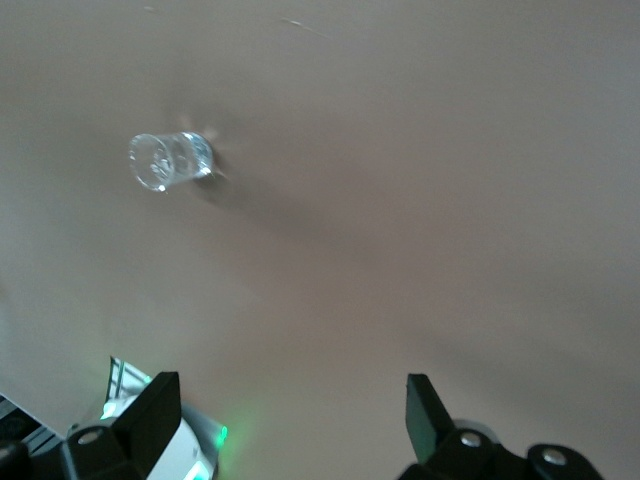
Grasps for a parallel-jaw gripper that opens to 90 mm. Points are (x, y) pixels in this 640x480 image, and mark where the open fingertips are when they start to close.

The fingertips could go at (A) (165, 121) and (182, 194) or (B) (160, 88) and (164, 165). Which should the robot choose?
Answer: A

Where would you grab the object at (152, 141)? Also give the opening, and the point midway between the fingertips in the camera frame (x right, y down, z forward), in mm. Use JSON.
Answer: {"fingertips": [[165, 119], [186, 194]], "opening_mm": 72, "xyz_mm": [-140, -80, 369]}

